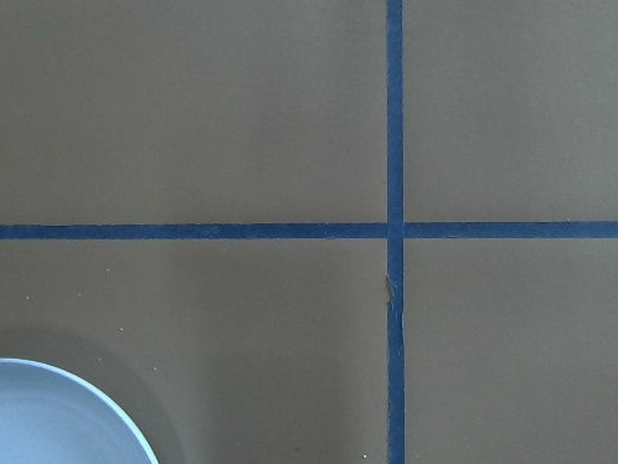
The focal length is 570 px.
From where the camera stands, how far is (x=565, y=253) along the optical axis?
0.357 m

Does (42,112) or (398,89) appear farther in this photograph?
(42,112)

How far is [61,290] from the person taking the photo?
0.398 m

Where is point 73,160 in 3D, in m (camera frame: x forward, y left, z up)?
(0.397, 0.164, 0.050)

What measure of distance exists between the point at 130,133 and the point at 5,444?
229 mm

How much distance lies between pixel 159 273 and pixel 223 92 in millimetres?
130

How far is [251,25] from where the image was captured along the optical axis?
15.03 inches

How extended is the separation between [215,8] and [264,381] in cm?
25.3

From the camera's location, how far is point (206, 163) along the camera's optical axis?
38.5cm

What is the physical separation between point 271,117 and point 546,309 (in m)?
0.214

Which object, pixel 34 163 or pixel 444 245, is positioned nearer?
pixel 444 245

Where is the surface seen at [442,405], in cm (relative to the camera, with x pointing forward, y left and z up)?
(36.6, -8.4, -10.9)

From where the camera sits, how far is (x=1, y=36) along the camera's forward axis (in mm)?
404

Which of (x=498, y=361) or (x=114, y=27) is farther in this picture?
(x=114, y=27)

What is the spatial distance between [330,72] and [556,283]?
0.196m

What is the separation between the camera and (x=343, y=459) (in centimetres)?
37.3

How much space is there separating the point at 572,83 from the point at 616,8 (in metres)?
0.054

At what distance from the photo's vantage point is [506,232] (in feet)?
1.186

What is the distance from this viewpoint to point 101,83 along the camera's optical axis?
0.395 metres

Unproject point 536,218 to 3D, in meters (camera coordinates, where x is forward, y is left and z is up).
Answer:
(0.359, -0.142, 0.008)

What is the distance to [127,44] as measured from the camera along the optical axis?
39.2 cm
